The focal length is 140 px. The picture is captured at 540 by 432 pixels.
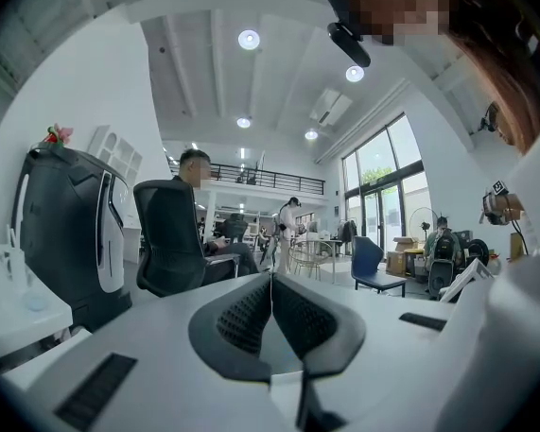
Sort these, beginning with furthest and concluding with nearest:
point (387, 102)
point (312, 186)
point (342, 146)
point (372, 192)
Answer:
point (312, 186), point (342, 146), point (372, 192), point (387, 102)

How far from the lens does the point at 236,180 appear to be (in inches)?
265.57

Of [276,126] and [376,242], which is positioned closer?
[376,242]

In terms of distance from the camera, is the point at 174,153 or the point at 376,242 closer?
the point at 376,242

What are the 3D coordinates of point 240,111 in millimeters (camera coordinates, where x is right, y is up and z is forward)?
(-1336, 4696, 5408)

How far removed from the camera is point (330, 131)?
18.583ft

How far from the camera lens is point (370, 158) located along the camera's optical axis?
471.7cm

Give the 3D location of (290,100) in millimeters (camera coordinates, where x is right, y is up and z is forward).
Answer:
(825, 4553, 4621)

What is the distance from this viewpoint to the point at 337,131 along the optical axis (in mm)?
5469

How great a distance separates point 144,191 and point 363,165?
21.808 feet

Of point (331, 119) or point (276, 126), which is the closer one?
point (331, 119)

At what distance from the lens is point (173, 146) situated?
5972mm

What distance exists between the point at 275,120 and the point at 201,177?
6434 mm

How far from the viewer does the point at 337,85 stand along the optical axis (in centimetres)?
359.0

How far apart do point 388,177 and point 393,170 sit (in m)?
0.295

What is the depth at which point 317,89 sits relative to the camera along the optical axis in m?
3.930

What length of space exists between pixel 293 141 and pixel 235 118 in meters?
3.095

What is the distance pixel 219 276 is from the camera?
0.821 m

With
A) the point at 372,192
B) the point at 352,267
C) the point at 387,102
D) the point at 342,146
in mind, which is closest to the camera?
the point at 352,267

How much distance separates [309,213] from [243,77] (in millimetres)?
7052

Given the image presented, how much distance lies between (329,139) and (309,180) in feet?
7.433

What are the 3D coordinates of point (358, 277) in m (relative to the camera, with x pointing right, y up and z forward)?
(0.898, -0.641, 1.277)

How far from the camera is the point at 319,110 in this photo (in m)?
4.526
